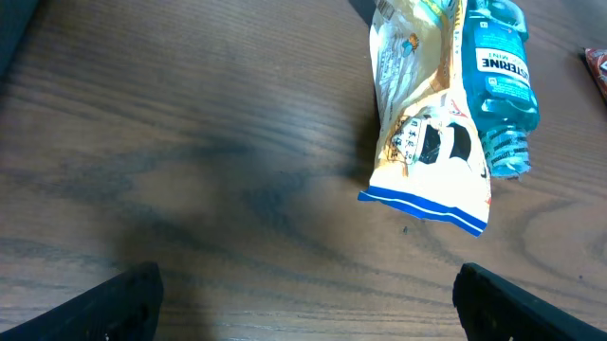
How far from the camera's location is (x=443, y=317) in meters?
0.208

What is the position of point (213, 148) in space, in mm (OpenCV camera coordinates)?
(-57, -14, 191)

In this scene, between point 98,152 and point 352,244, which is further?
point 352,244

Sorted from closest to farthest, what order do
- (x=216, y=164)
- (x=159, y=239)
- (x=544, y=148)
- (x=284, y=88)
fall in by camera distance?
(x=159, y=239), (x=216, y=164), (x=284, y=88), (x=544, y=148)

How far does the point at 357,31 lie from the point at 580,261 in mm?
279

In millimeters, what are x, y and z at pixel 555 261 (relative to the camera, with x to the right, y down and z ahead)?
(210, 76, 256)

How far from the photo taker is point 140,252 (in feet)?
0.532

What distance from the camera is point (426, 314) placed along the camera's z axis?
0.204 meters

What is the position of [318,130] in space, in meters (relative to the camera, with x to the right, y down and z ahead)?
(0.009, -0.029, 0.219)

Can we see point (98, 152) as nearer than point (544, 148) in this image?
Yes

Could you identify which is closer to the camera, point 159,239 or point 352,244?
point 159,239

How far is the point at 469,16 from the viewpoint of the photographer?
10.57 inches

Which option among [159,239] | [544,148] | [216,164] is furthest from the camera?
[544,148]

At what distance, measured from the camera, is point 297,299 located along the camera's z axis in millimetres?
181

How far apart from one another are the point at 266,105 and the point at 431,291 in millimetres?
170

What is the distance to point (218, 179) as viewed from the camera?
186 millimetres

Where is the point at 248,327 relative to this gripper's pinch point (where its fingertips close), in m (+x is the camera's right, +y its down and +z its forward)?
(-0.031, 0.052, 0.073)

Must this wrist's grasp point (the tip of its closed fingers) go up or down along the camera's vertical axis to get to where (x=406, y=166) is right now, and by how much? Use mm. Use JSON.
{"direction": "up", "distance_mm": 36}

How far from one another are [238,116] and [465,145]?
140mm

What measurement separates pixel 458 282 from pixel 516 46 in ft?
0.866

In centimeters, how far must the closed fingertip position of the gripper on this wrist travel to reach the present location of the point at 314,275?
9.8

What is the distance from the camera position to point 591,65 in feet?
1.169

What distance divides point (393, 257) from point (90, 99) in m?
0.212

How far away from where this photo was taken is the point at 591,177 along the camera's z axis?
12.03 inches

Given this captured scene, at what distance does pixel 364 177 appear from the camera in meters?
0.220

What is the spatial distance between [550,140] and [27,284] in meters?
0.416

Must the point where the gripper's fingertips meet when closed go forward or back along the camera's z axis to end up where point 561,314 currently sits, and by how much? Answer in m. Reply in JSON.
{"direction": "back", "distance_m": 0.034}
